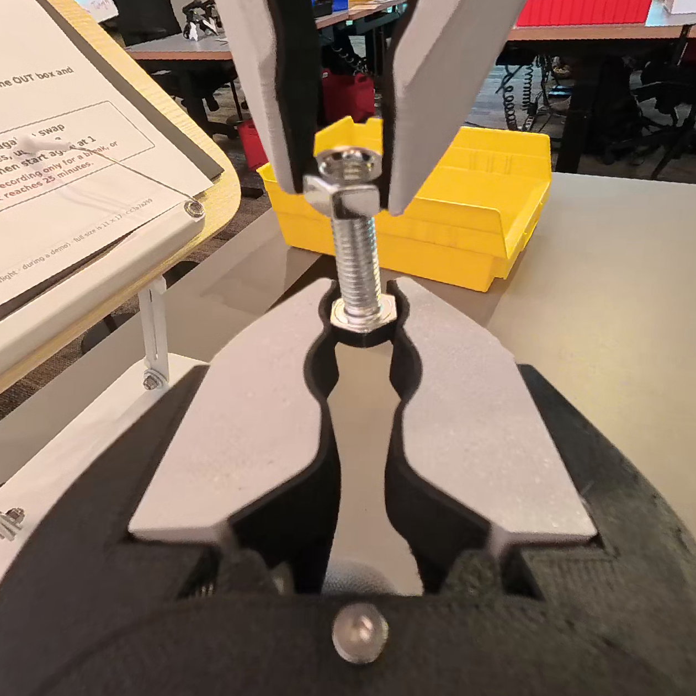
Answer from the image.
How far is pixel 195,149 located from the silver bolt at 354,258?
A. 12 centimeters
B. 18 centimeters
C. 27 centimeters
D. 40 centimeters
C
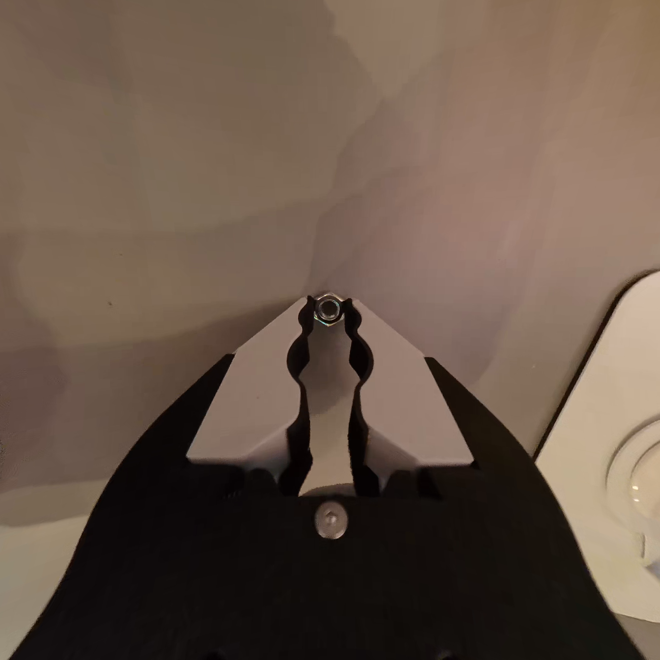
How far is the small silver hex nut at 328,309 located from the pale table at 178,178?
A. 7 centimeters
B. 10 centimeters
C. 16 centimeters
B
